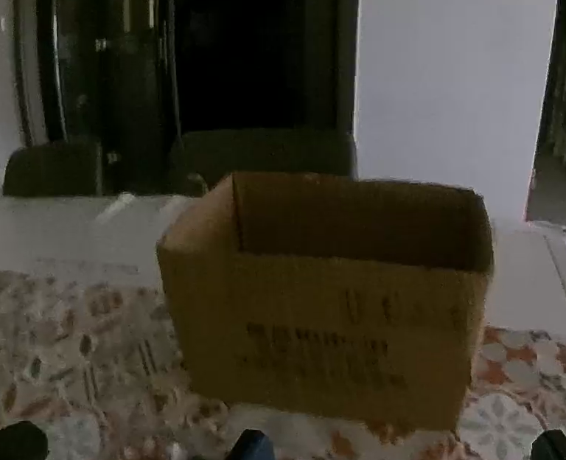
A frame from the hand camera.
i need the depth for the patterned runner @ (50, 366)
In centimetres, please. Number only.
44
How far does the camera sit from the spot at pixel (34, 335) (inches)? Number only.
20
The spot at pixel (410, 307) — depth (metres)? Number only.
0.27
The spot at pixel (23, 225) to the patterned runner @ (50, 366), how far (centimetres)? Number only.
52
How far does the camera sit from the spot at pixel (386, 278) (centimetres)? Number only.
27
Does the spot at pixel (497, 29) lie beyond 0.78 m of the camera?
yes
